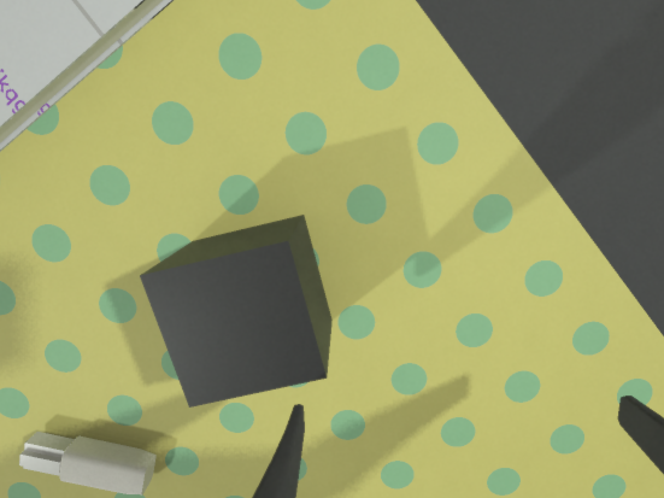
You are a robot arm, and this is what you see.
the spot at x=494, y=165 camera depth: 14.4 cm
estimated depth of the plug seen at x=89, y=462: 16.4 cm
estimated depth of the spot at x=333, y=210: 15.0 cm
